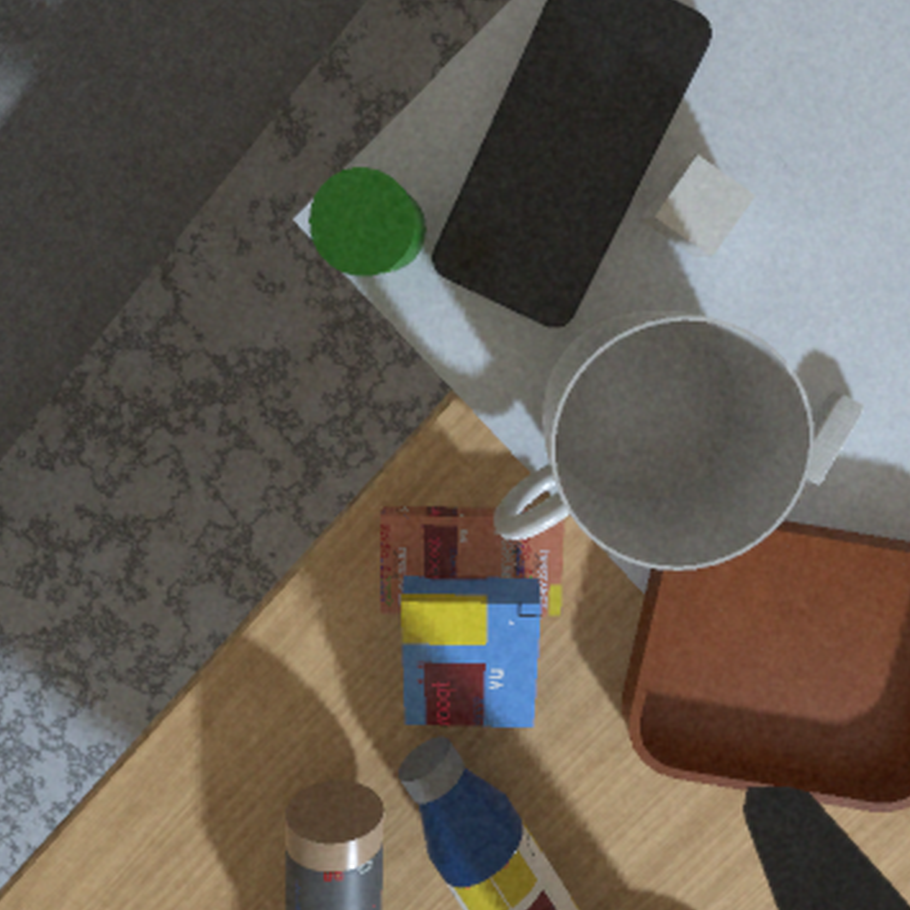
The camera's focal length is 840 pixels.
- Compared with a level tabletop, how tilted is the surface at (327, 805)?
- 90°
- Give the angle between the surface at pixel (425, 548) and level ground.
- 0°
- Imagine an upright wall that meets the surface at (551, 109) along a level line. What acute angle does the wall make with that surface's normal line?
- 0°
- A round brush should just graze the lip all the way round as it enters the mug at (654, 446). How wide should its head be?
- 4 inches
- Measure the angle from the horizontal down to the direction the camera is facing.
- 77°
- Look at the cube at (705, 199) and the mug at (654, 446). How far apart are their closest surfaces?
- 1 inch
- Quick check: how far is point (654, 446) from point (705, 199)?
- 4 inches
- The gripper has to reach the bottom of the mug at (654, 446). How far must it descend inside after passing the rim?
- 3 inches
